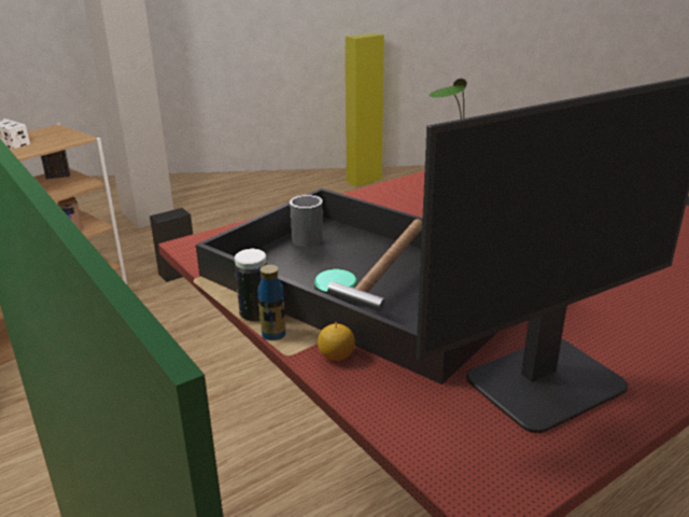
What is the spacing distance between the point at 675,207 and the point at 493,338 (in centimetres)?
37.4

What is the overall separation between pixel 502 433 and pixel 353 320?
321mm

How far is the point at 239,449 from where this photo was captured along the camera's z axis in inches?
86.79

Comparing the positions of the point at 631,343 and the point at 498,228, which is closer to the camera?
the point at 498,228

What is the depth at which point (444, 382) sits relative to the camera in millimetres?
1110

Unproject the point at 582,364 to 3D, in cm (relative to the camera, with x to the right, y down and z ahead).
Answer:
(40.0, 17.8, 113.3)

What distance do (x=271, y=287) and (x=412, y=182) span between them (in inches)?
33.17

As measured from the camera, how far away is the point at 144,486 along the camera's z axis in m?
0.624

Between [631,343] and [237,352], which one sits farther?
[237,352]

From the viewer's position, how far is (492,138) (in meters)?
0.822

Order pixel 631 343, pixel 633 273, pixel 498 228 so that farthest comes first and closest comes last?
pixel 631 343, pixel 633 273, pixel 498 228

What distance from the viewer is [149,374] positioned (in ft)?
1.592

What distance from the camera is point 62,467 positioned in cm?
128.0

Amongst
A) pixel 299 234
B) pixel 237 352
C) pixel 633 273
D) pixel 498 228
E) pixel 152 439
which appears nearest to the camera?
pixel 152 439

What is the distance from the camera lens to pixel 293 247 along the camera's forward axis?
1551 mm

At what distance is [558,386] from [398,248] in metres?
0.440

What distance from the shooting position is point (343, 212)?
5.408ft

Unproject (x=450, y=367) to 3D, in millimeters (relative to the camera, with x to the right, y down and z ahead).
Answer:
(175, 180, 1113)

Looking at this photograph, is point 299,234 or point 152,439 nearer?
point 152,439

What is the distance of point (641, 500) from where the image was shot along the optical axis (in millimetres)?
1993

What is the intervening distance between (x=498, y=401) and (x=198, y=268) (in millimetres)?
697

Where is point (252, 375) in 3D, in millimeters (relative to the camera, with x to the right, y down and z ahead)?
(-346, 439, 2552)

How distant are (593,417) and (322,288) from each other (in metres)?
0.545
